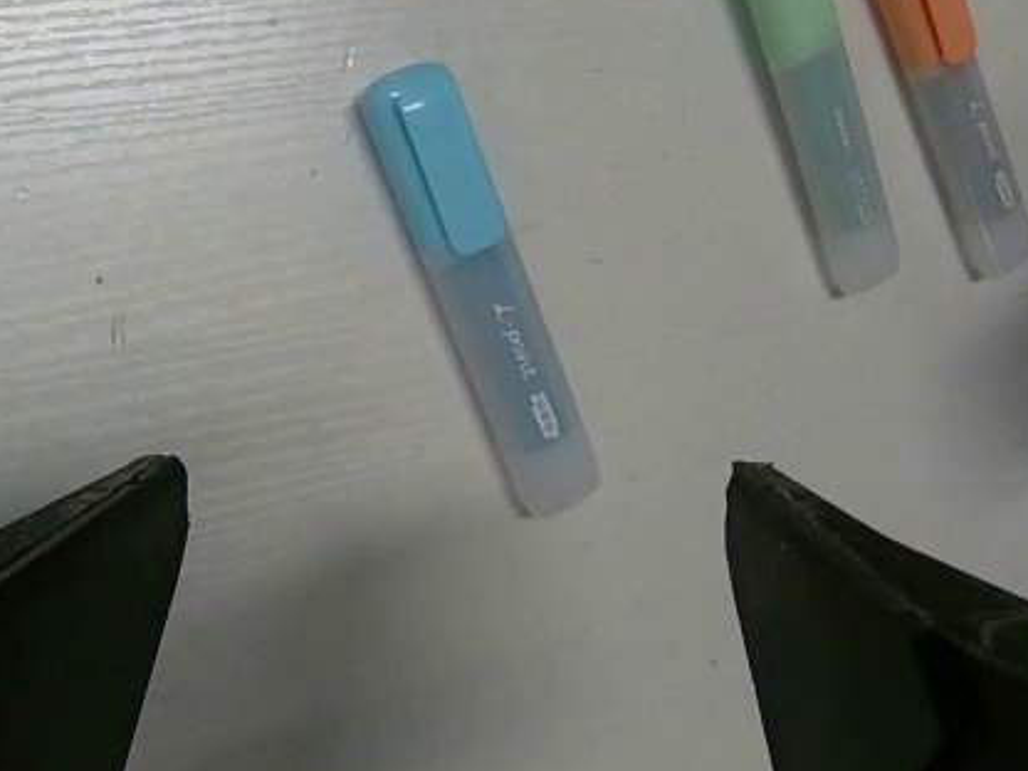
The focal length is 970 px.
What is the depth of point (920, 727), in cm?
8.1
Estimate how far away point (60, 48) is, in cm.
20.3
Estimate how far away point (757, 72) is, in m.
0.279
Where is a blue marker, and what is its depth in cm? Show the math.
Pixel: (478, 320)
Opposite edges: (397, 69), (561, 509)
Size in the image = √((561 - 397)² + (509 - 69)²) = 470 px
Physical size ≈ 11.9 cm
Distance = focal length · physical size / size in the image = 970 · 11.9 / 470 = 24.6 cm
